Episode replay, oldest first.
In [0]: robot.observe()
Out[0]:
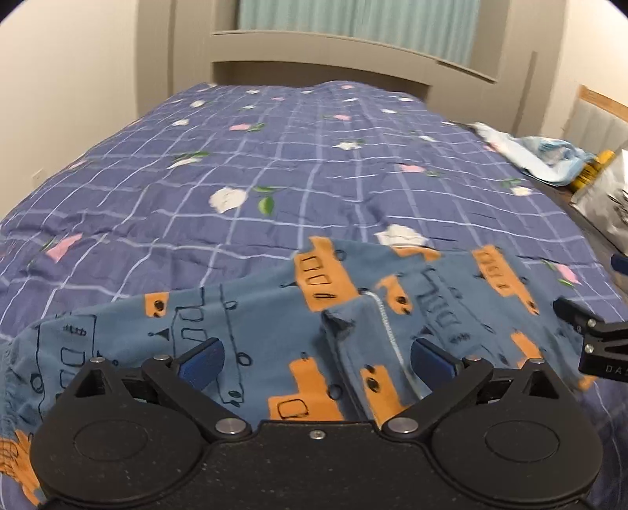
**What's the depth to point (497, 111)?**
Somewhere near 1552 millimeters.

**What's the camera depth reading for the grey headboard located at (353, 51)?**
1370 millimeters.

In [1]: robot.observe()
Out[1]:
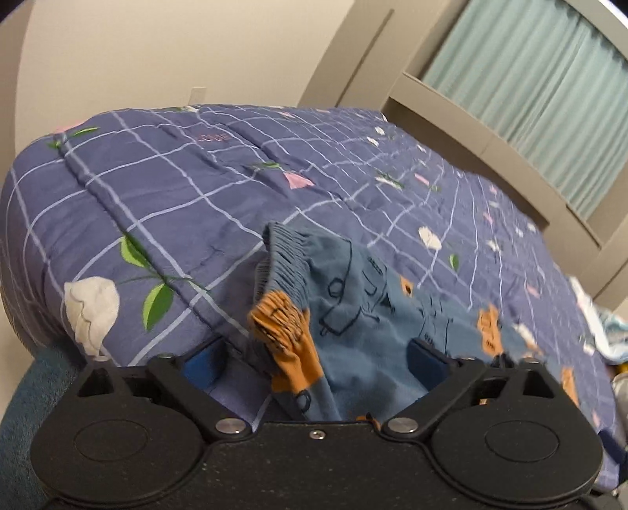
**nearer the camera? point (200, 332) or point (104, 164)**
Closer: point (200, 332)

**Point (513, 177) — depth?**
It's about 1500 millimeters away.

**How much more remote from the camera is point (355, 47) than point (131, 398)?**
by 1462 millimeters

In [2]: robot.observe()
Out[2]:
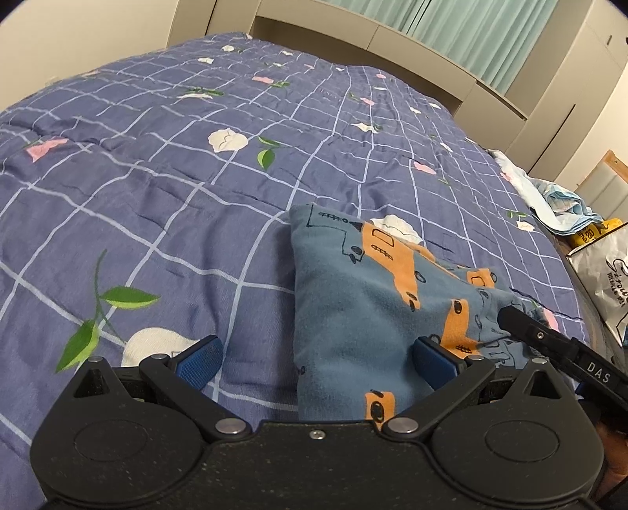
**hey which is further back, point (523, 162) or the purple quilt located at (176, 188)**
Looks like point (523, 162).

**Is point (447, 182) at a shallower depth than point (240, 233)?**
Nope.

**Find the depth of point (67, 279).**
Approximately 121 millimeters.

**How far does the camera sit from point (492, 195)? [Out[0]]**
Close to 415 millimeters.

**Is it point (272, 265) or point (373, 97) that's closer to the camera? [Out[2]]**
Point (272, 265) is in front.

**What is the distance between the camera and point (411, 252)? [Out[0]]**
It's about 248 millimeters away.

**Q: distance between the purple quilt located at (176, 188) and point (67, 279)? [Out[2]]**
112 millimeters

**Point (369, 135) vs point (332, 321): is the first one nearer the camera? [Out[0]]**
Nope.

